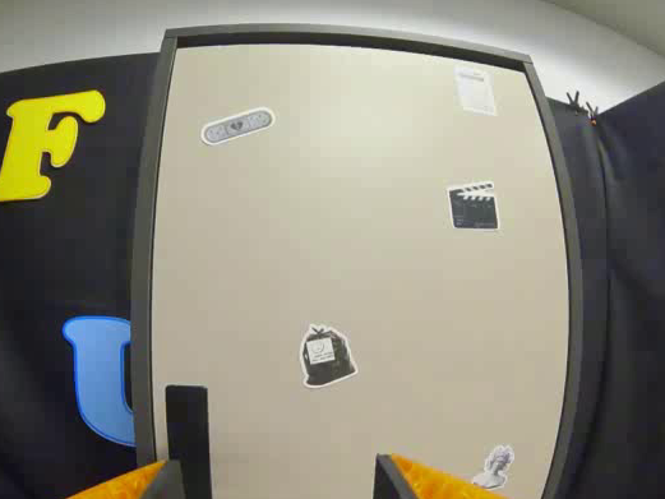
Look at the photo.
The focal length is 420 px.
Quick one: depth of the point at (x=479, y=476) in centimetres? No need to be exact.

28cm

So how far is the shoe cabinet near (x=346, y=320) from the dark upright handle near (x=189, y=454) in centimetres? No need to be exact.

17cm

Checking: how far is the dark upright handle near (x=189, y=454) from my camera right now in centimetres? No need to be exact.

27cm

Quick one: depth of the point at (x=461, y=73) in centimetres? No need to be exact.

35cm

Depth of the shoe cabinet near (x=346, y=320) from the viewer in centimetres? No need to be exact.

30cm

Estimate the real-world distance between the point at (x=479, y=476) and the point at (x=285, y=158). Report lengths in centimetres. No need to be exact.

33cm

